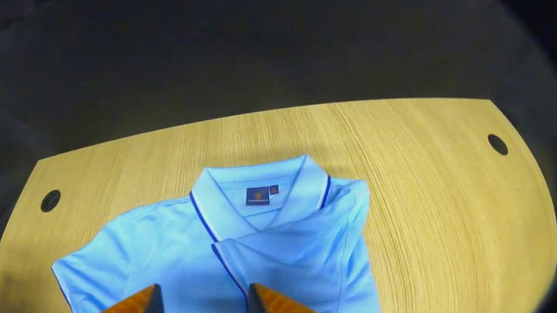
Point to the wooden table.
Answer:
(441, 208)

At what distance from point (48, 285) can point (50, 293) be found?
16mm

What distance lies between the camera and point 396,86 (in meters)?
0.41

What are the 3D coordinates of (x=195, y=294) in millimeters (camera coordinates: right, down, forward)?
(-76, 159, 209)

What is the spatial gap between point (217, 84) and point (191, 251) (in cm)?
26.3

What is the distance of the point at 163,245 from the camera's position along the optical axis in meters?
0.25

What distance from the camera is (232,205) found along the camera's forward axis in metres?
0.29

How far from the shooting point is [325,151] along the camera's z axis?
35.6 centimetres

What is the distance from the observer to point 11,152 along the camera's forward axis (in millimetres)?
279

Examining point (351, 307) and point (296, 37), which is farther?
point (296, 37)

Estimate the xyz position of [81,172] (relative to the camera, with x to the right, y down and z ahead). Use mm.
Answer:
(-351, 25, 351)

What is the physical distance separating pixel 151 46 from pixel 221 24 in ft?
0.31

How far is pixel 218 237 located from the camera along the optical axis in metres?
0.25

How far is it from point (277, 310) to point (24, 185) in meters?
0.60

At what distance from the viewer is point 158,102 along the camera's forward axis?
1.151 feet

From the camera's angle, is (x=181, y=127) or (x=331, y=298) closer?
(x=331, y=298)

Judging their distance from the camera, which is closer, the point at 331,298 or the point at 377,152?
the point at 331,298

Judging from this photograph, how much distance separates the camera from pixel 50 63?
218 mm
